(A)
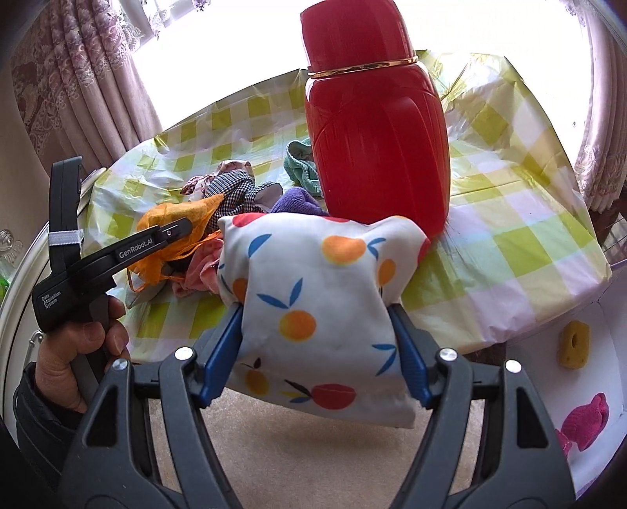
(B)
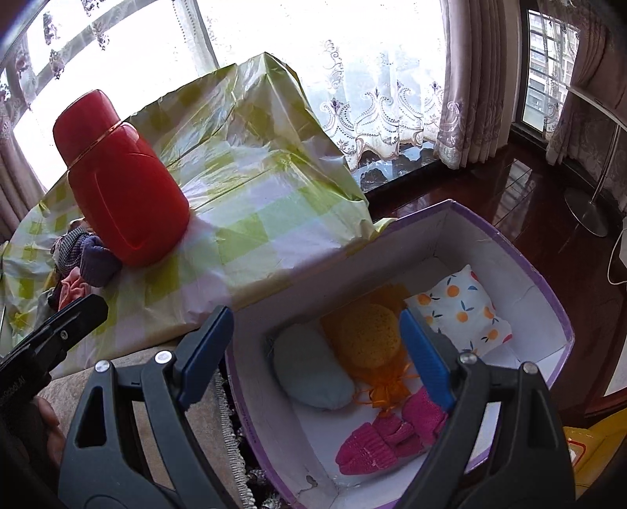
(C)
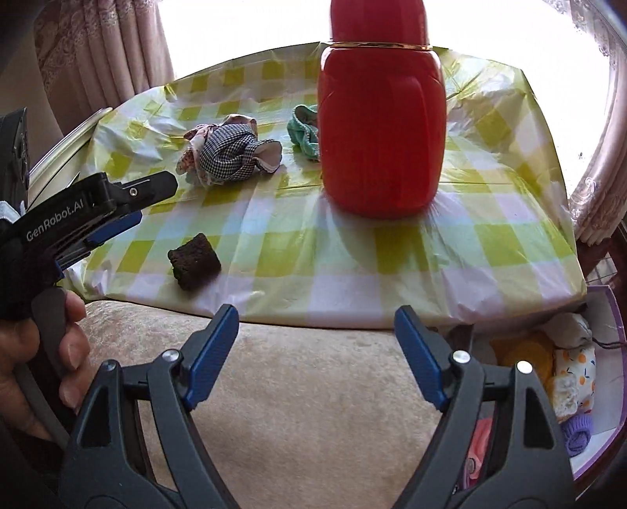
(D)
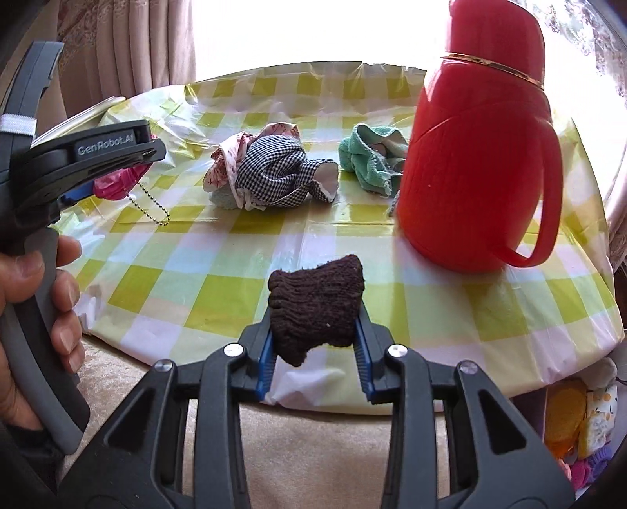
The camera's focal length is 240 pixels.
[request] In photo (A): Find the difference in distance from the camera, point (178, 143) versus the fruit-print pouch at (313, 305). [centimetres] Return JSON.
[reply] {"result_cm": 47.9}
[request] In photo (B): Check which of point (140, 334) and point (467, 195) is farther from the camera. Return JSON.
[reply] {"result": "point (467, 195)"}
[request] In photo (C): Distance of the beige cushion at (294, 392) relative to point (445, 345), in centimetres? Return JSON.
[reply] {"result_cm": 8.5}
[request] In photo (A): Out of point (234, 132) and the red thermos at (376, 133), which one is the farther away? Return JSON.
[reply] {"result": "point (234, 132)"}
